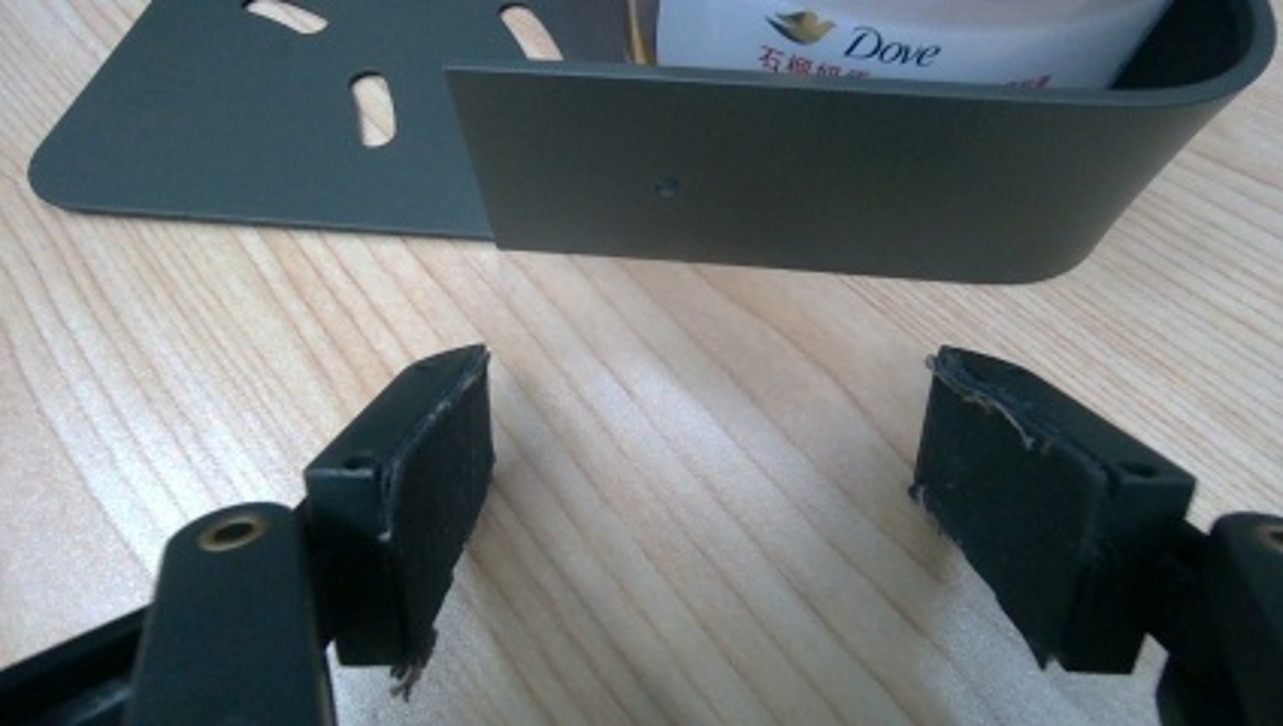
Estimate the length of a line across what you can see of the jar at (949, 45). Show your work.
Real size: about 7.3 cm
Edges: (658, 45), (1139, 45)
Apparent size = 1139 - 658 = 481 px
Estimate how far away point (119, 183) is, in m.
0.133
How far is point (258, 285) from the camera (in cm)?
12.3
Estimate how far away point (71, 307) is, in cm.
12.0
